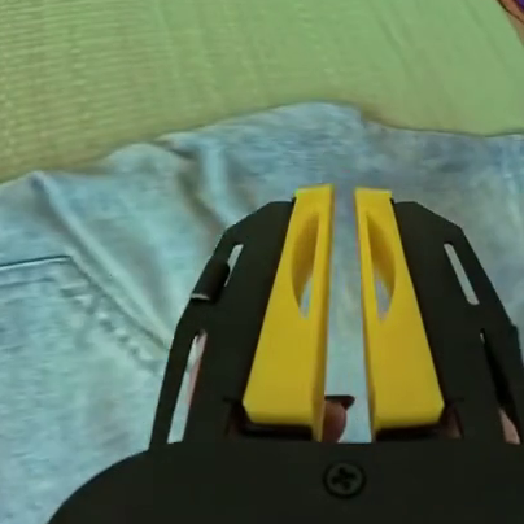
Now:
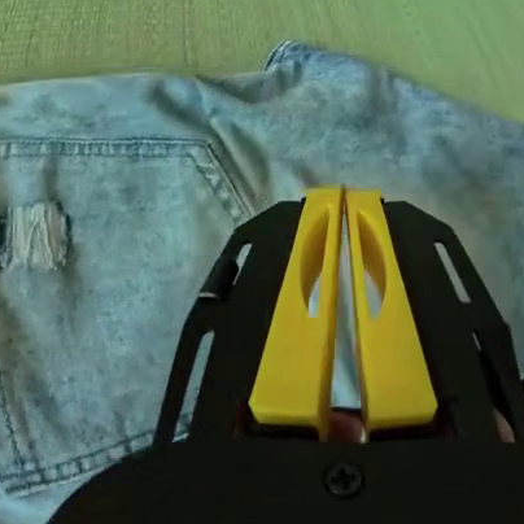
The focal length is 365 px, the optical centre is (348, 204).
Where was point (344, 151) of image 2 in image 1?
[234, 217]
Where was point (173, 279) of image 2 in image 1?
[69, 413]
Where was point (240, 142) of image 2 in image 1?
[112, 243]
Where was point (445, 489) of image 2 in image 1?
on the gripper
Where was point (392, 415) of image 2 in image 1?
on the gripper
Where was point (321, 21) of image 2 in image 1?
[198, 51]
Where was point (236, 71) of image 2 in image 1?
[99, 141]
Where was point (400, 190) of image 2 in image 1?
hidden
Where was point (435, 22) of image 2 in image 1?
[340, 24]
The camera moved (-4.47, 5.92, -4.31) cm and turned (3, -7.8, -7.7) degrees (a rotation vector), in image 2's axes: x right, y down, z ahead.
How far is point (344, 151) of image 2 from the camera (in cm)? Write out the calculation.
In image 1: (234, 217)
Lens distortion: small
Without the rotation = (234, 217) rotated by (-3, 7.8, 7.7) degrees = (284, 224)
Shift in y = 224 - 151 = 73 px
Pixels from centre = 224 - 204 = 20 px
Depth = (focal length * move down - pixels from centre * move ahead) / shift = (365 * 5.92 - 20 * (-4.31)) / 73 = (2160.8 - (-86.2)) / 73 = 2247 / 73 = 30.8 cm
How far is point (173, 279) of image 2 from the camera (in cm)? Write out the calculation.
In image 1: (69, 413)
Lens distortion: too large to triangulate
Estimated depth: about 21.0 cm
